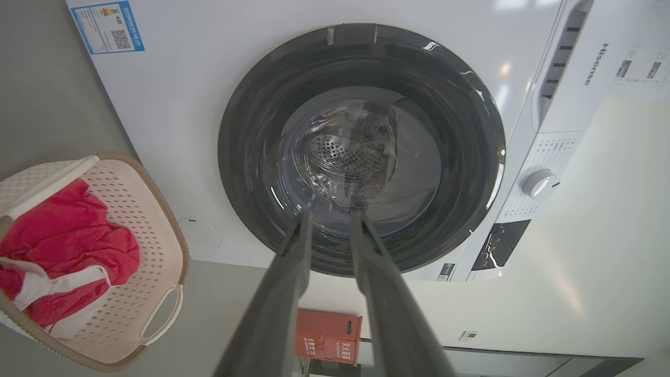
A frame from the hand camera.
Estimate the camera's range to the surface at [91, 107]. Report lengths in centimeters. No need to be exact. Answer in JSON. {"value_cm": 44}
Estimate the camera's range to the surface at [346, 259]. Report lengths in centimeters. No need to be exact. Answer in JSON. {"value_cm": 55}
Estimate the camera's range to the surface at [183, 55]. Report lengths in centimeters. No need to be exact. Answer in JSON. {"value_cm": 39}
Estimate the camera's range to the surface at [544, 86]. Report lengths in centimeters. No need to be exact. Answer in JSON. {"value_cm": 35}
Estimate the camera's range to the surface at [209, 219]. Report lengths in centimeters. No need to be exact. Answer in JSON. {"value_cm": 60}
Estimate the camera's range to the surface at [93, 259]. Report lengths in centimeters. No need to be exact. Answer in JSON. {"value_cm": 39}
